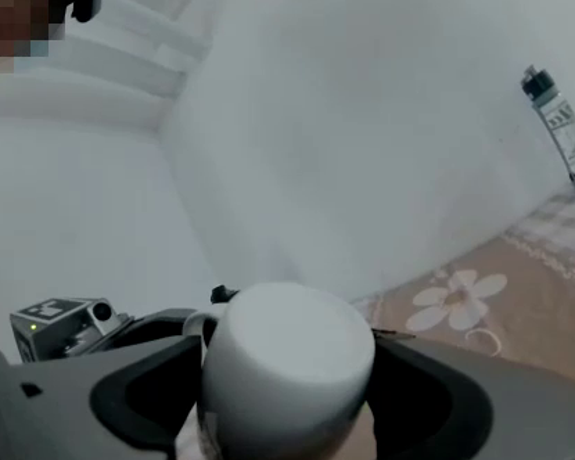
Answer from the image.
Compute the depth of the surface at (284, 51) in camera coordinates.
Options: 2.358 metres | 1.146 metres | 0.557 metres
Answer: 0.557 metres
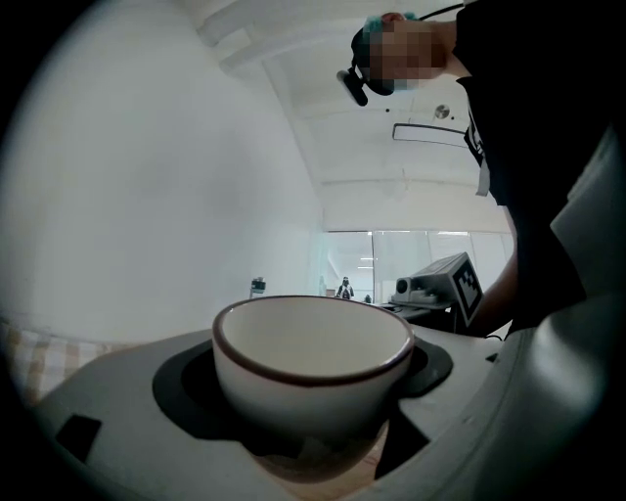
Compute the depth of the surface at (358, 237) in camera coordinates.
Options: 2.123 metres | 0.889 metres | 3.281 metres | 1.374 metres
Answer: 3.281 metres
